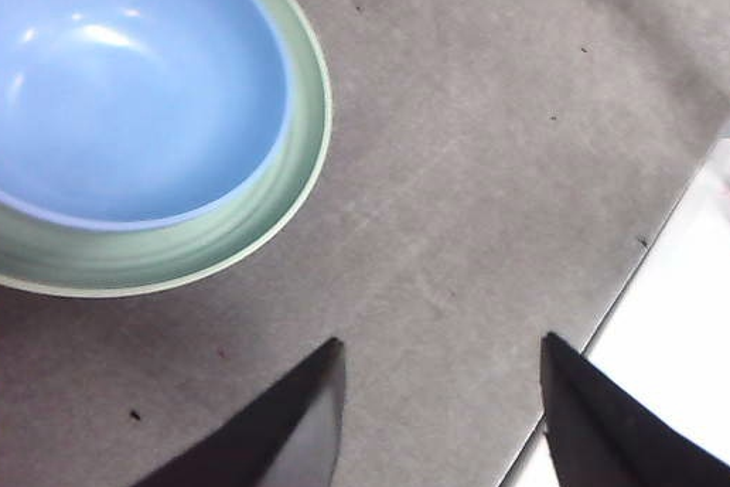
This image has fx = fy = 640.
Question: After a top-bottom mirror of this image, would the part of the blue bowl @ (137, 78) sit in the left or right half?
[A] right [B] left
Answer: [B]

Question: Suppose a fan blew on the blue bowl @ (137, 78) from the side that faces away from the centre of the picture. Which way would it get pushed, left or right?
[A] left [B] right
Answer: [B]

